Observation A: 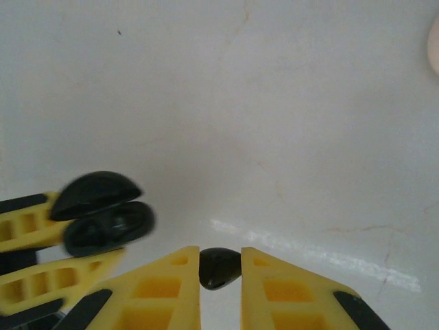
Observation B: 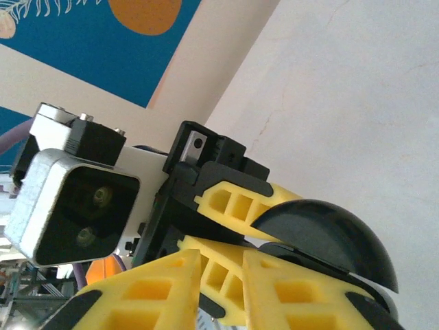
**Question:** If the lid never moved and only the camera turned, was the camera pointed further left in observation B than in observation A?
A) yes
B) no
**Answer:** A)

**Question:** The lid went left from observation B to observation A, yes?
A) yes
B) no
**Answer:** A)

